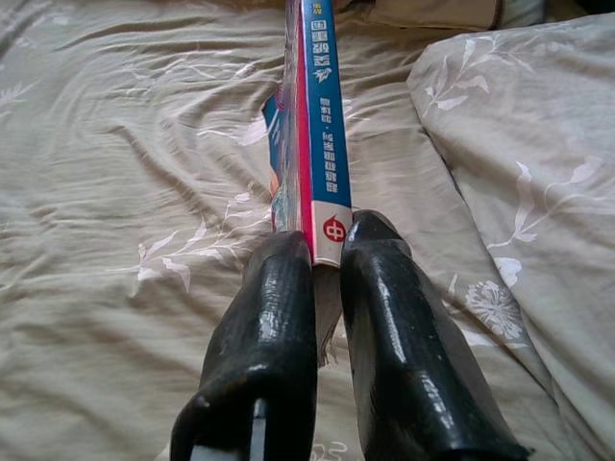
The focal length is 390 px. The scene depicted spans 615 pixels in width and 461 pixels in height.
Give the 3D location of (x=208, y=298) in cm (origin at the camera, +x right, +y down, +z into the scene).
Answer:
(-9.7, 7.1, 38.9)

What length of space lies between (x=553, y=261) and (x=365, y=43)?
50.1 cm

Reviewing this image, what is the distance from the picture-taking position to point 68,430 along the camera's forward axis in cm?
32.7

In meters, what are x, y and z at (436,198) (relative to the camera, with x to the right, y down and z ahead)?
(0.158, -0.035, 0.459)

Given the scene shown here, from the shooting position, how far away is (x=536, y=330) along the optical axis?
33.1 centimetres

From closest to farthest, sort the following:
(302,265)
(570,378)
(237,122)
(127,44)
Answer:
(302,265)
(570,378)
(237,122)
(127,44)

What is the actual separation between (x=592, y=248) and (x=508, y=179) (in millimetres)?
101

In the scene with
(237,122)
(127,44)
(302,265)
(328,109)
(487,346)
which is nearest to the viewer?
(302,265)

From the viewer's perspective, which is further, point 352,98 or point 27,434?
point 352,98

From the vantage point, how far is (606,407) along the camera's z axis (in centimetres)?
27.9

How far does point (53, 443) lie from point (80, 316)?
0.364 feet

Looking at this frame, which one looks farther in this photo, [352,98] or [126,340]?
[352,98]

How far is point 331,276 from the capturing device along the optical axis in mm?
87

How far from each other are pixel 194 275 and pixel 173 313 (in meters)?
0.044

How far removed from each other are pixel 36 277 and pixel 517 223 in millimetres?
502

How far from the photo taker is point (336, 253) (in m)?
0.087

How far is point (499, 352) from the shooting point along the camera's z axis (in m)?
0.348

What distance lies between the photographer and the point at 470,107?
457 millimetres

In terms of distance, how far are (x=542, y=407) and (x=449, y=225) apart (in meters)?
0.194

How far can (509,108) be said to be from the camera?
426mm

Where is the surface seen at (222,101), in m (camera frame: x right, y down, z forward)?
(-0.126, -0.195, 0.594)

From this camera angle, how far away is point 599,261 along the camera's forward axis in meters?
0.312

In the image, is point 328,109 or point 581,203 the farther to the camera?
point 581,203
